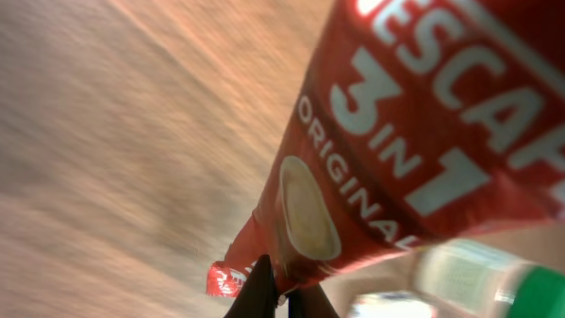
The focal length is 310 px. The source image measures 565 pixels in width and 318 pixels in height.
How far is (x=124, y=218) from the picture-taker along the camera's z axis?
0.422 feet

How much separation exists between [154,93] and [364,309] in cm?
17.8

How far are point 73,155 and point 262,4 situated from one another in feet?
0.347

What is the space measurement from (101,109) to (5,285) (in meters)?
0.073

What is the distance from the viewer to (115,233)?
12.8 centimetres

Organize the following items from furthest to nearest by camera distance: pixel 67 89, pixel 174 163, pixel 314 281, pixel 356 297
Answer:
pixel 356 297 → pixel 174 163 → pixel 67 89 → pixel 314 281

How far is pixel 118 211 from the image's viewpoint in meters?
0.127

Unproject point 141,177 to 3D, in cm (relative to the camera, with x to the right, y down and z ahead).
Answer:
(-6.0, 0.8, 13.0)

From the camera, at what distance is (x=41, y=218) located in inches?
4.48

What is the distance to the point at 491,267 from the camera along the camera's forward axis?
0.652 ft

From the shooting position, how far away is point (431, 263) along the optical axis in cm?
22.7

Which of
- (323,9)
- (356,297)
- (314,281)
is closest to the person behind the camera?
(314,281)

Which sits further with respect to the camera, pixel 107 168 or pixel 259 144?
pixel 259 144

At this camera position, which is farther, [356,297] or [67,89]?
[356,297]

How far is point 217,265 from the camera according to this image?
14.7cm

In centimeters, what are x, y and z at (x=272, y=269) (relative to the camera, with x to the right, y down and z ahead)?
(-0.3, 3.0, 8.2)

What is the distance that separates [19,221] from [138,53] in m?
0.077

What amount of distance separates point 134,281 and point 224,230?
4.5 centimetres

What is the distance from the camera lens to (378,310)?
19.2 centimetres

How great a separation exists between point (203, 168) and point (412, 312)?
6.56 inches

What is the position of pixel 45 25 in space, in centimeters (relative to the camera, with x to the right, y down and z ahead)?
(-8.4, -4.7, 10.7)

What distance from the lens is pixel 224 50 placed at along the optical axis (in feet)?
0.459
